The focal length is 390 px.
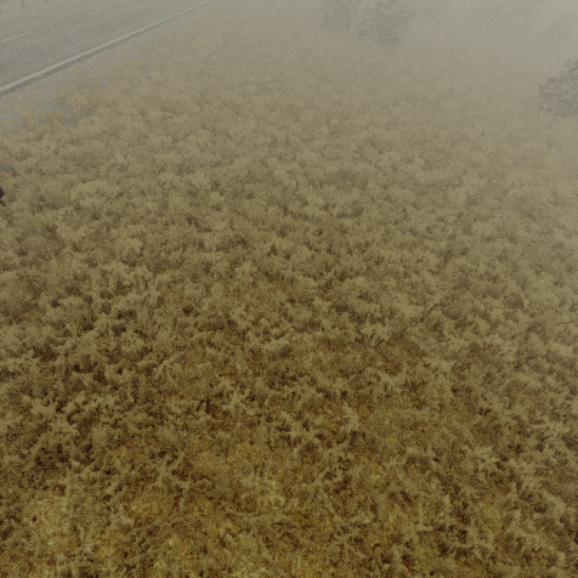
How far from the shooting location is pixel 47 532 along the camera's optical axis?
5.56 meters

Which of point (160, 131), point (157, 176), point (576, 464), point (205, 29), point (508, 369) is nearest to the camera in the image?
point (576, 464)

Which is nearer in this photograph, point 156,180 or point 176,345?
point 176,345

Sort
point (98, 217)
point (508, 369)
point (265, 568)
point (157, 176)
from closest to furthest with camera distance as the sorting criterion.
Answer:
point (265, 568) → point (508, 369) → point (98, 217) → point (157, 176)

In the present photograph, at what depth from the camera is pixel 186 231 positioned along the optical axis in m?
9.78

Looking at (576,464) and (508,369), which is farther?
(508,369)

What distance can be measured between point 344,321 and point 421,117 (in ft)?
43.3

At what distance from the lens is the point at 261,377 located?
7.17 m

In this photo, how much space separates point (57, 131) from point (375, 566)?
1453cm

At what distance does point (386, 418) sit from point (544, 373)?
3882 mm

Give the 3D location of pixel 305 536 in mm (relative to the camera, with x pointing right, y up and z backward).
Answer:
(246, -3602, -5802)

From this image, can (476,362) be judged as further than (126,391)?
Yes

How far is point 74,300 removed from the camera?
26.7 ft

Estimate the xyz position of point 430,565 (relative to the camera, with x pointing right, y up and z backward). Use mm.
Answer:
(1995, -3873, -5558)

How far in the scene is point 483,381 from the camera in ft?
26.0

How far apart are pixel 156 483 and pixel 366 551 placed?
10.2 feet

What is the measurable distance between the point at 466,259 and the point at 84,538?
977cm

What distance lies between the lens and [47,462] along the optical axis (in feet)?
19.5

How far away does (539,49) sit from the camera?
3052cm

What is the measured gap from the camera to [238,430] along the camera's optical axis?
6.80 meters

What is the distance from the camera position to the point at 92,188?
1113cm

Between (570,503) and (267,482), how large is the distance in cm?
488

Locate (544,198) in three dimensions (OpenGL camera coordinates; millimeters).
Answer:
(8637, 3074, -12856)
